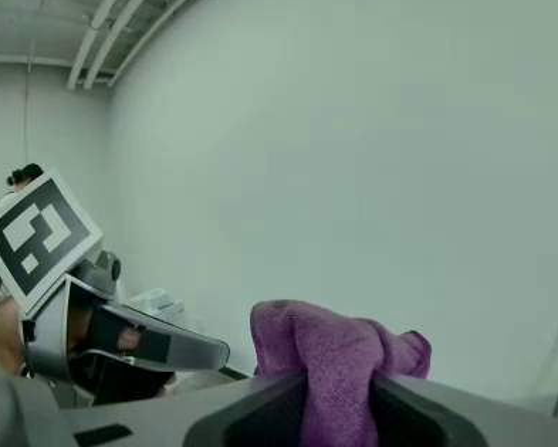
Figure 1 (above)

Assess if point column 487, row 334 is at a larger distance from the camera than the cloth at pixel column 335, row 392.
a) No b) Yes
b) Yes

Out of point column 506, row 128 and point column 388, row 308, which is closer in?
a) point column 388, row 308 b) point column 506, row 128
b) point column 506, row 128

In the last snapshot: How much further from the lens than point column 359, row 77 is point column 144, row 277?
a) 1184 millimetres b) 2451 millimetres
a) 1184 millimetres

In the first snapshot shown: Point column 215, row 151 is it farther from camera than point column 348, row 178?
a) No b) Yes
b) Yes

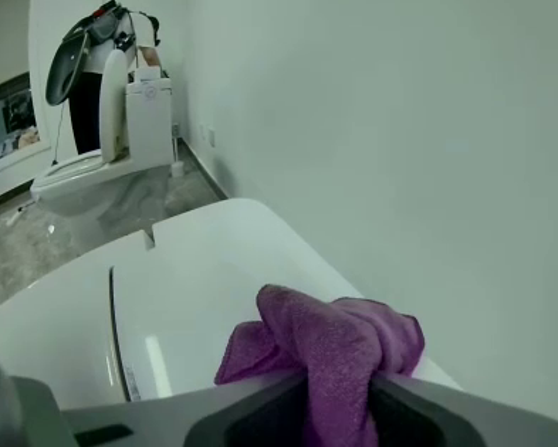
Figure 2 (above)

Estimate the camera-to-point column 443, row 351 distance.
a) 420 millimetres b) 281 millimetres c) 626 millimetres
b) 281 millimetres

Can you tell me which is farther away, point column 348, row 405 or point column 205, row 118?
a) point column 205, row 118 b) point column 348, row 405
a) point column 205, row 118

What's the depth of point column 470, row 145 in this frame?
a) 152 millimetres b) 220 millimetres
b) 220 millimetres

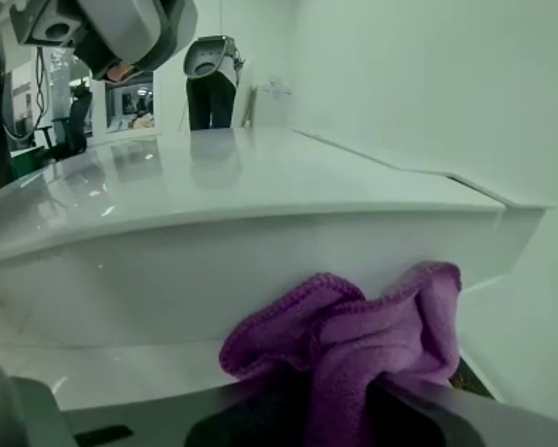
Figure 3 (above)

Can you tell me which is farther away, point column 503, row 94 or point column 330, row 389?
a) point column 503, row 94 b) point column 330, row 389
a) point column 503, row 94

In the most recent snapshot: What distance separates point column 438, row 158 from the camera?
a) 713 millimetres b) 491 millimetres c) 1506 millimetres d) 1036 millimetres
b) 491 millimetres

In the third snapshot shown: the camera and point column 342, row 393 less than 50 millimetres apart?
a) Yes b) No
b) No

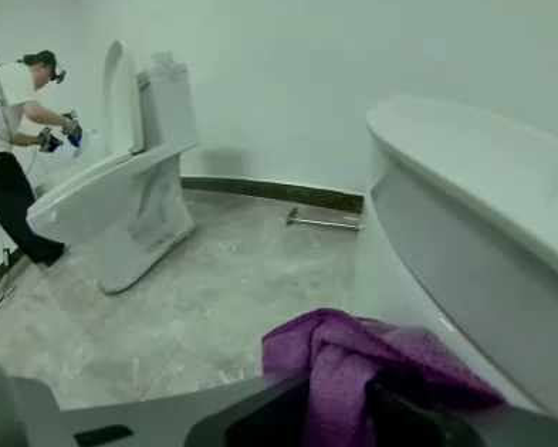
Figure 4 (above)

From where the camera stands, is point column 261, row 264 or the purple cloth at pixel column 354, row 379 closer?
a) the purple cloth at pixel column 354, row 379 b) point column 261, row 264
a) the purple cloth at pixel column 354, row 379

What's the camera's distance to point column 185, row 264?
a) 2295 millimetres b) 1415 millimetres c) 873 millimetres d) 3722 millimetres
c) 873 millimetres

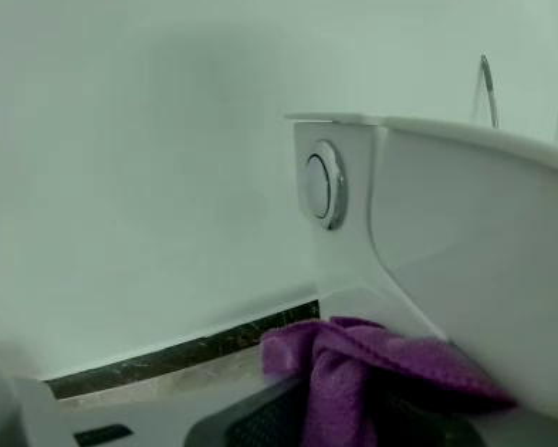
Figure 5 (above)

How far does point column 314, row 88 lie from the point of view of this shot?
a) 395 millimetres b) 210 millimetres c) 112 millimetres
a) 395 millimetres

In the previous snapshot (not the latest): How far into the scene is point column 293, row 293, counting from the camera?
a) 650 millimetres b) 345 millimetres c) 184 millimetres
a) 650 millimetres

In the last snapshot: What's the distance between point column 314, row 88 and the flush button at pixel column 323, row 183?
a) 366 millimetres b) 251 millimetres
a) 366 millimetres

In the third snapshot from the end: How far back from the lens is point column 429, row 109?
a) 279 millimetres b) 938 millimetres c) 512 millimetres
c) 512 millimetres

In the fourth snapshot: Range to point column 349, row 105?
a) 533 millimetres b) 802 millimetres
b) 802 millimetres

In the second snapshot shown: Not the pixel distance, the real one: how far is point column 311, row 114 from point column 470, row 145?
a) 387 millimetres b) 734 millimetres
a) 387 millimetres

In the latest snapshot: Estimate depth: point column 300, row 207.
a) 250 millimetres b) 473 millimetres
b) 473 millimetres

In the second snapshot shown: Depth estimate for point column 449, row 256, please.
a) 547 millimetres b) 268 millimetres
b) 268 millimetres

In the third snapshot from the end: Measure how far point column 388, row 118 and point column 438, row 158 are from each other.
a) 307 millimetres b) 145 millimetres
a) 307 millimetres

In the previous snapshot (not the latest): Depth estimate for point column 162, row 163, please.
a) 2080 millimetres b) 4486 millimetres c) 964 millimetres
c) 964 millimetres

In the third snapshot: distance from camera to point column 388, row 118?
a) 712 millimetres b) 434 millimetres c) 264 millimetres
a) 712 millimetres

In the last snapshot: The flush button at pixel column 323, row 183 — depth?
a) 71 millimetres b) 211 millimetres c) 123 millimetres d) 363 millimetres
c) 123 millimetres

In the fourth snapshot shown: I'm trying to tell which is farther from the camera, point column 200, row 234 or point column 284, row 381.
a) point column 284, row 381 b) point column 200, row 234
b) point column 200, row 234

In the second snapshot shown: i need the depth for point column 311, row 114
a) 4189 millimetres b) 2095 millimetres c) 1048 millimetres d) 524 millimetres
d) 524 millimetres

